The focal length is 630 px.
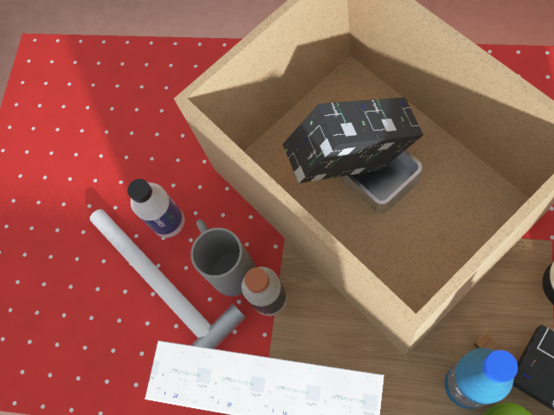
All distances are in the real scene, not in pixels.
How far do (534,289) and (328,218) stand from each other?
0.987 feet

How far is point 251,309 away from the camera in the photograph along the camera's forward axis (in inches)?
35.45

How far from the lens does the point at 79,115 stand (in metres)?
1.055

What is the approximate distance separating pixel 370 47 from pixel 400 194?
0.750 ft

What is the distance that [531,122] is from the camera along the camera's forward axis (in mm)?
754

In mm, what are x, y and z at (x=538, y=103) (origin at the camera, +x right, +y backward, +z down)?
(299, -714, -119)

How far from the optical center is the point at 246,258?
843 millimetres

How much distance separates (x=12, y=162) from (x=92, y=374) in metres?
0.384

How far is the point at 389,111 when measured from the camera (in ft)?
2.778

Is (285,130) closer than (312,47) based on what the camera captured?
No

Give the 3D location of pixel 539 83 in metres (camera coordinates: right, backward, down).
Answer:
(0.403, -0.959, -0.191)

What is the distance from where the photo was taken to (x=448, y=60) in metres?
0.798

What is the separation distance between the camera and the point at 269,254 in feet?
3.034

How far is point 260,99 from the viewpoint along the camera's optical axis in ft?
2.984

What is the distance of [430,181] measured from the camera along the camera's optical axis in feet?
3.034

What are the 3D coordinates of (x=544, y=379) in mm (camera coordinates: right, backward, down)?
(336, -787, 217)

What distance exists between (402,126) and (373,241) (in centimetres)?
17.2

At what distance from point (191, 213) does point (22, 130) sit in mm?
340

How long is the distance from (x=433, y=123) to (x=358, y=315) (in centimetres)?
31.6
